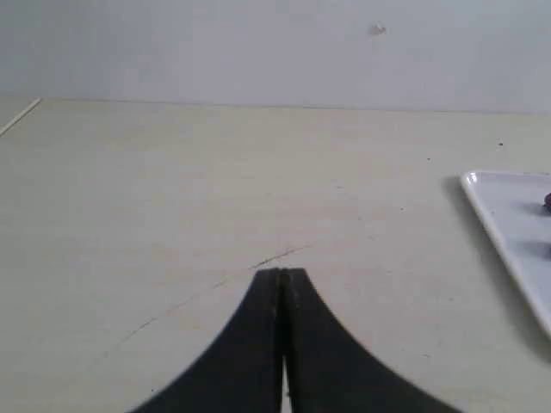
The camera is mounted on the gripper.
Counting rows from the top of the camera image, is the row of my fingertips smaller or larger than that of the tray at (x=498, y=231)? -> The row number is larger for the fingertips.
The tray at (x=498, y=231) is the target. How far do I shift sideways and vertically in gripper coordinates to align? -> Shift 22.3 cm right and 12.0 cm down.
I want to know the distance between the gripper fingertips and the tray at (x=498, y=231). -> 38.0 cm away.
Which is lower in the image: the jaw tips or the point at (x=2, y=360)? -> In the image, the point at (x=2, y=360) appears lower than the jaw tips.
